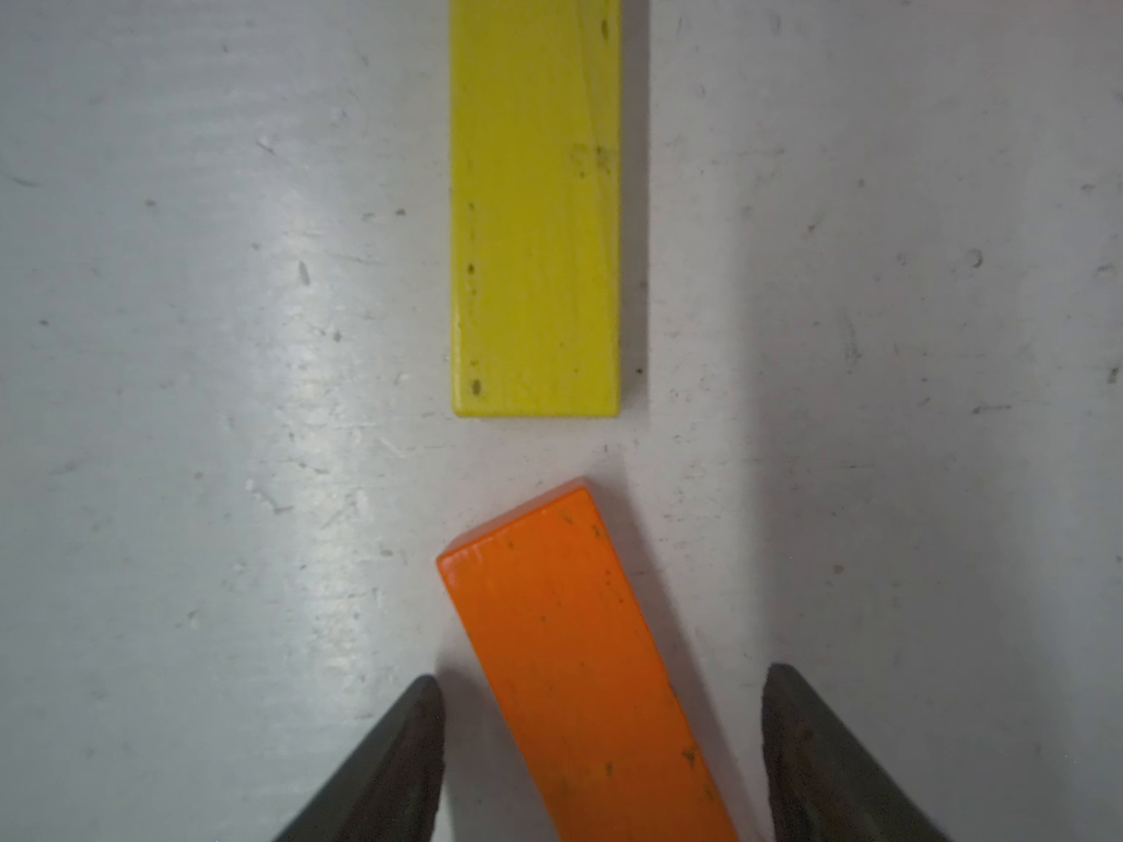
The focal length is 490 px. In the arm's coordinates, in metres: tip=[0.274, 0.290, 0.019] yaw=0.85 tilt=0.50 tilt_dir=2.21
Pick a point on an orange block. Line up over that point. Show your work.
Orange block: at (565, 649)
Going straight down, the gripper lands at: (590, 704)
Gap right in the image ≈ -0.006 m
Gap up in the image ≈ 0.013 m
Image right, in the arm's axes = (cos(yaw), sin(yaw)) = (cos(0.85), sin(0.85)) = (0.660, 0.751)
Image up, in the arm's axes = (-sin(yaw), cos(yaw)) = (-0.751, 0.660)
Move = gap right * image right + gap up * image up = -0.006 * (0.660, 0.751) + 0.013 * (-0.751, 0.660) = (-0.014, 0.004) m
New position = tip + move = (0.274, 0.290) + (-0.014, 0.004) = (0.260, 0.294) m
Length of the move = sqrt((-0.014)^2 + 0.004^2) = 0.015 m
Lined up to begin with (within 0.02 m)? 0.015 < 0.02, so yes
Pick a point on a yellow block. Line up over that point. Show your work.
Yellow block: at (534, 194)
Going straight down, the gripper lands at: (590, 704)
Gap right in the image ≈ -0.011 m
Gap up in the image ≈ 0.087 m
Image right, in the arm's axes = (cos(yaw), sin(yaw)) = (cos(0.85), sin(0.85)) = (0.660, 0.751)
Image up, in the arm's axes = (-sin(yaw), cos(yaw)) = (-0.751, 0.660)
Move = gap right * image right + gap up * image up = -0.011 * (0.660, 0.751) + 0.087 * (-0.751, 0.660) = (-0.073, 0.049) m
New position = tip + move = (0.274, 0.290) + (-0.073, 0.049) = (0.201, 0.339) m
Length of the move = sqrt((-0.073)^2 + 0.049^2) = 0.088 m
Lined up to begin with (within 0.02 m)? 0.088 >= 0.02, so no
